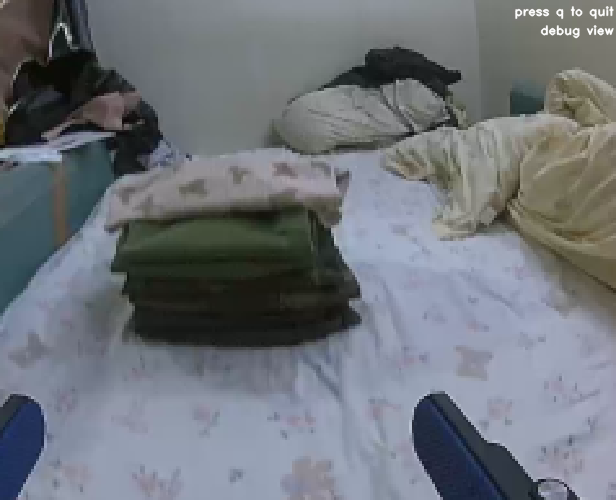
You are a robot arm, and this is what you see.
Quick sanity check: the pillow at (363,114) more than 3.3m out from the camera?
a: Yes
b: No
b
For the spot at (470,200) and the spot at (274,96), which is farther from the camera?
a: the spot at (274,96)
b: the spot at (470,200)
a
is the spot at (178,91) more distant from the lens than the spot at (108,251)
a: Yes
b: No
a
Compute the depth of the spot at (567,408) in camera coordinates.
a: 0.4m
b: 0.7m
a
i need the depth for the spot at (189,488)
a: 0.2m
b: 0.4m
b
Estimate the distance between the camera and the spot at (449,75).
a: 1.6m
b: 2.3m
a
